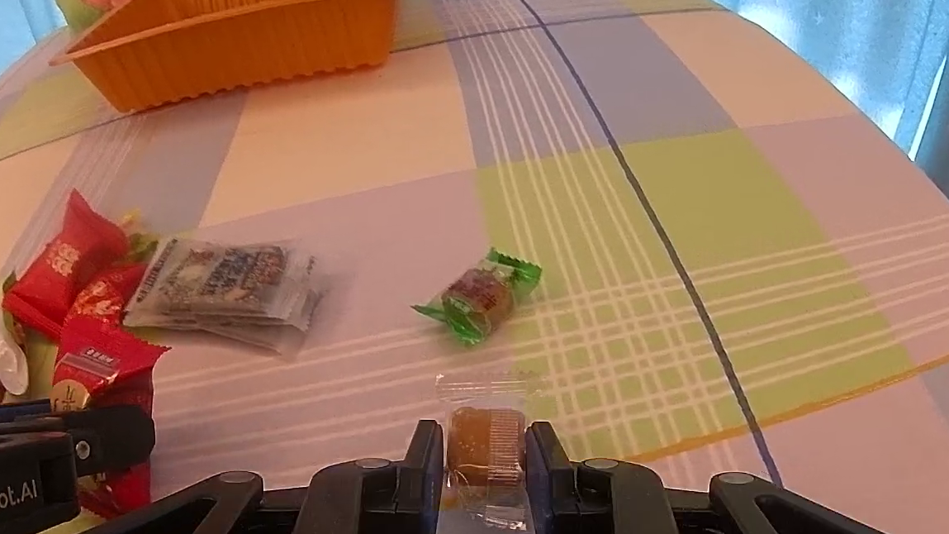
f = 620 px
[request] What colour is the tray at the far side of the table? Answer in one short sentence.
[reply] The tray is orange.
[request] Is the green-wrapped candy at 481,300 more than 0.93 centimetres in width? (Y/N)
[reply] Y
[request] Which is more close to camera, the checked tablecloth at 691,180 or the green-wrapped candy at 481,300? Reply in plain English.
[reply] That would be the green-wrapped candy.
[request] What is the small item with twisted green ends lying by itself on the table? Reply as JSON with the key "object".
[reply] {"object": "wrapped candy"}
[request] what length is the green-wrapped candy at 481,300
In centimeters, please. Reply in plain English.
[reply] Best guess, 3.9 centimetres.
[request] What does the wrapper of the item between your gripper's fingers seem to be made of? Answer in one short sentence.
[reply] It seems to be made of clear plastic.
